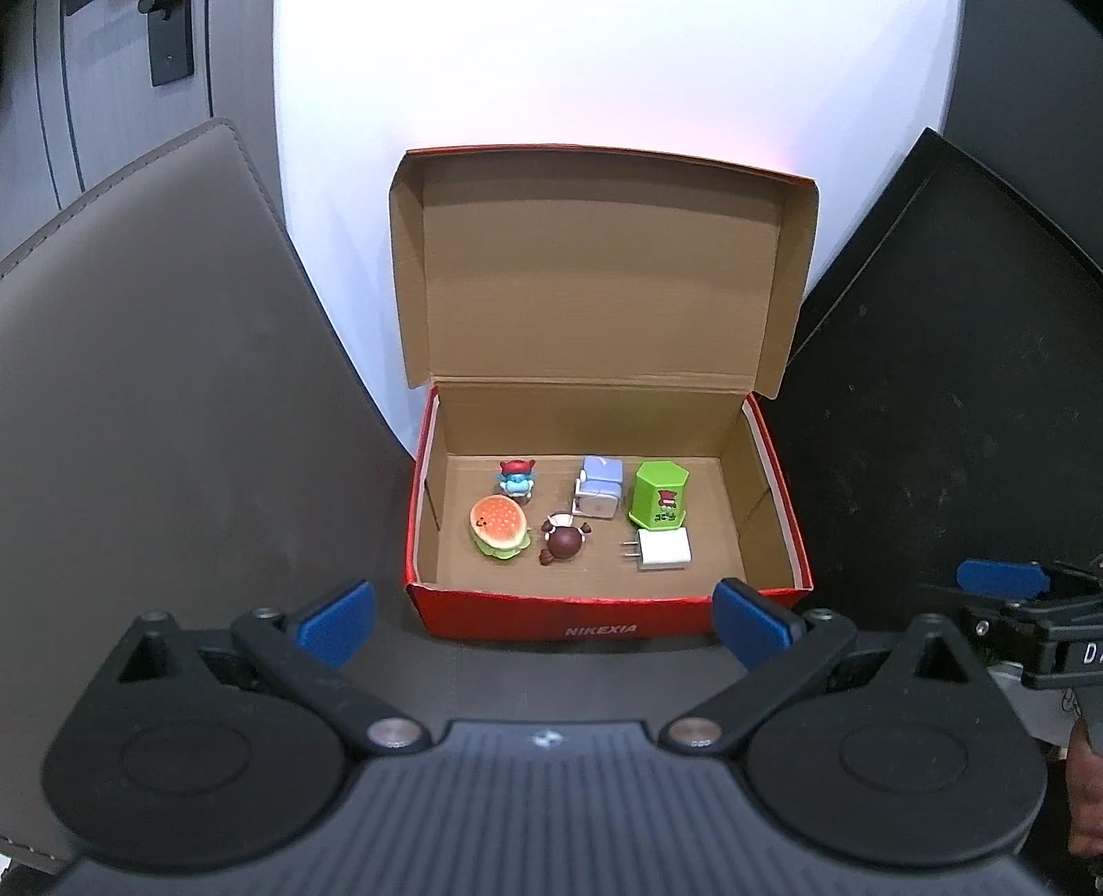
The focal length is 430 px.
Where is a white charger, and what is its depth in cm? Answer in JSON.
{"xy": [664, 548], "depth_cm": 38.2}
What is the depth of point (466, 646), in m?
0.363
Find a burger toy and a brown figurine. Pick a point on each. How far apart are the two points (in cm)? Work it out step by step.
Burger toy: pixel (500, 527), depth ≈ 38.9 cm
Brown figurine: pixel (564, 540), depth ≈ 38.3 cm
Difference in the image plane ≈ 6.0 cm
Depth difference = 38.9 - 38.3 = 0.6 cm
Straight-line distance = √(difference in the image plane² + depth difference²) = √(6.0² + 0.6²) = 6.0 cm
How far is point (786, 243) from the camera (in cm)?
27.5
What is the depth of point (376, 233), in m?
0.321
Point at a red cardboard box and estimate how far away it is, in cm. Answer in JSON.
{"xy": [611, 303], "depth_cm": 33.3}
